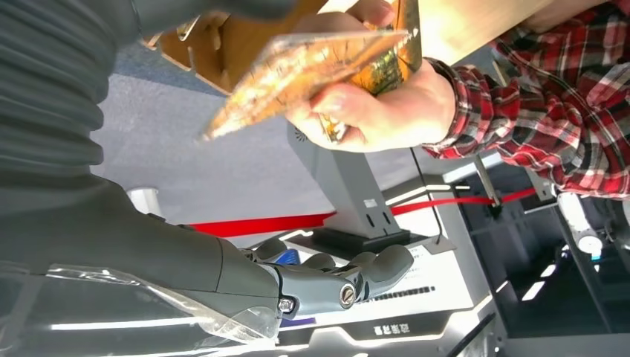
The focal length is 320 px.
**Report the depth value at the spot at pixel [177, 46]. In m, please. Round it.**
0.23 metres.

**What distance separates the spot at pixel [177, 46] from the spot at pixel [227, 27] in m? Round it.**
0.05 metres.

**From this vantage point, how far off is the spot at pixel [227, 27] in m? Round it.**
0.25 metres.

